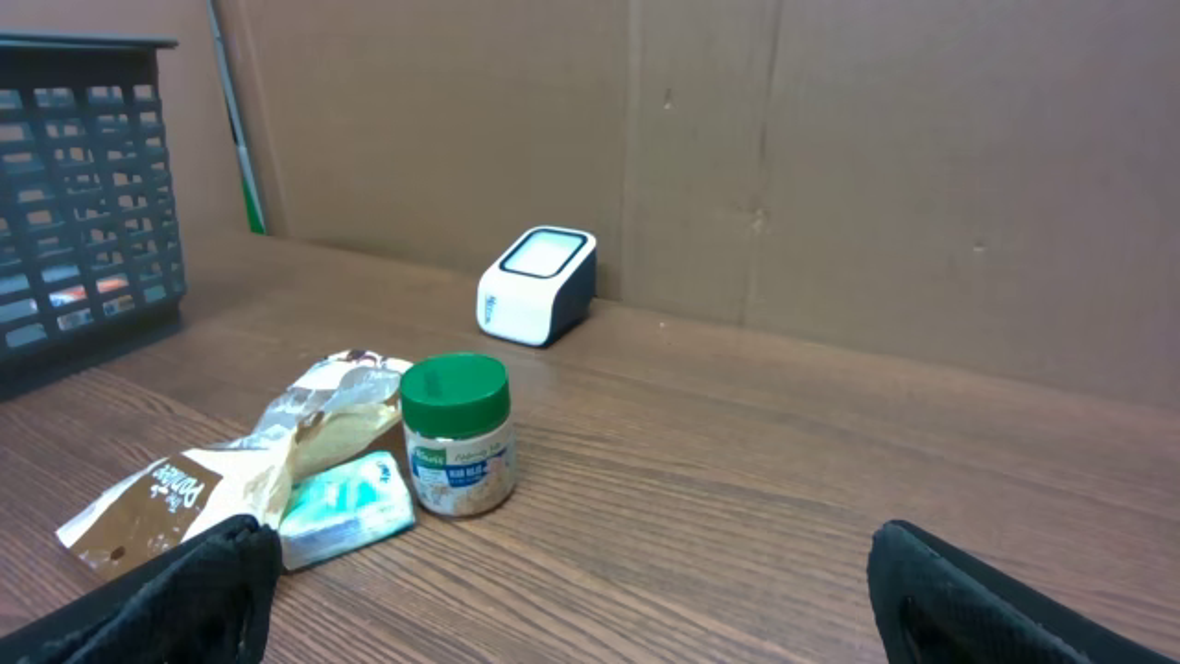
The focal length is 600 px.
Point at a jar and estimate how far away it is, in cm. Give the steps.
Position in the image: (456, 403)
Edge pixels: (450, 354), (470, 515)
Size in pixels = √((470 - 450)² + (515 - 354)²) = 162 px
Real size ≈ 10.1 cm
Distance from the camera = focal length × real size / size in pixels = 600 × 10.1 / 162 = 37.4 cm
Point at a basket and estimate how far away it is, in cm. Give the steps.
Position in the image: (93, 264)
Edge pixels: (93, 37), (93, 338)
Size in pixels = 338 - 37 = 301 px
Real size ≈ 26.3 cm
Distance from the camera = focal length × real size / size in pixels = 600 × 26.3 / 301 = 52.4 cm
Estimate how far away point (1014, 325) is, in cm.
52.7
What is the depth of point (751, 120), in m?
0.57
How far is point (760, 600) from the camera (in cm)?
31.7
